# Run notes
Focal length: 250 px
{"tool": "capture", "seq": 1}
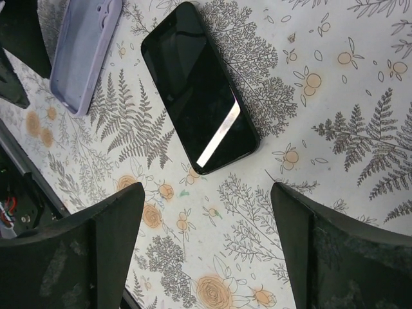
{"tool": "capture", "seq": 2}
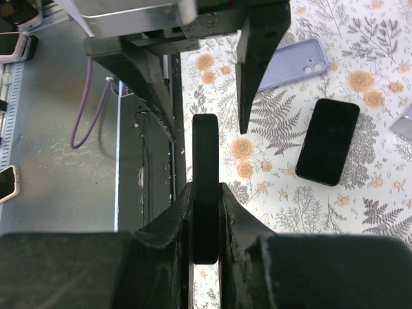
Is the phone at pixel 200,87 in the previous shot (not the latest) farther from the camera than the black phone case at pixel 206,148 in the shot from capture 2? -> Yes.
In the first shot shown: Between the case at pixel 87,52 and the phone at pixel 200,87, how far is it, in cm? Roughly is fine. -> 17 centimetres.
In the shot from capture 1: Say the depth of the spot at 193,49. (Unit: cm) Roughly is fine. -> 22 centimetres.
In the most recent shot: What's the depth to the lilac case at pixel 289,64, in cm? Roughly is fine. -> 49 centimetres.
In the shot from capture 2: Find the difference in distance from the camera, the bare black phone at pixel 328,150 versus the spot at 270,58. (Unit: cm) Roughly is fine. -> 26 centimetres.
